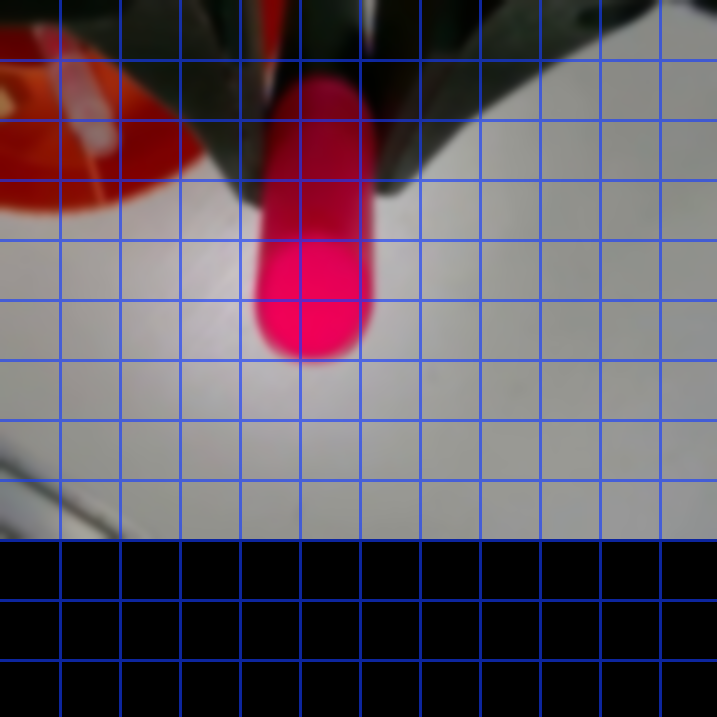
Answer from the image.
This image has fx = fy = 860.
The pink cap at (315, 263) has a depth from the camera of 0.106 m.
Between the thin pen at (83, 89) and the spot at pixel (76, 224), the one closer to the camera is the thin pen at (83, 89).
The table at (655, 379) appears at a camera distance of 0.417 m.
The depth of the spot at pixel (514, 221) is 0.382 m.
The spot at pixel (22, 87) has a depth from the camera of 0.294 m.
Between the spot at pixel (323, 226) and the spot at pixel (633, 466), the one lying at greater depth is the spot at pixel (633, 466).
